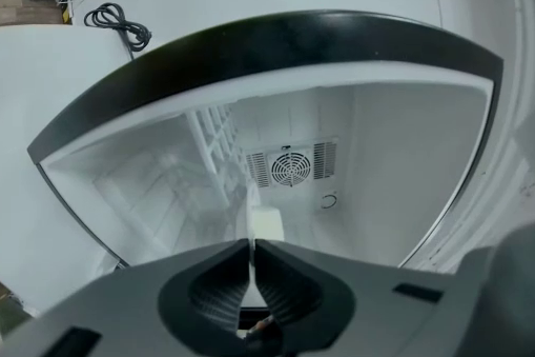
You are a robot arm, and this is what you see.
Side to side, the width of the round fan grille is about 8.1 centimeters.
The vector from the fan vent at [255, 161] to the round fan grille at [290, 169] has a length of 7.1 centimeters.
